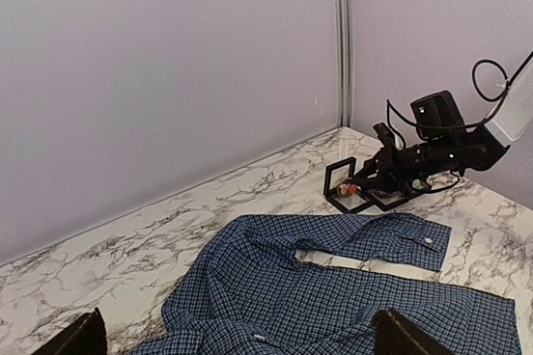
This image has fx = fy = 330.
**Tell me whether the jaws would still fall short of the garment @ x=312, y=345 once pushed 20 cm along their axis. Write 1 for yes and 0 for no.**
0

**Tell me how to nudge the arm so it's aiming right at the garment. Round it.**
Right 9 cm and down 24 cm.

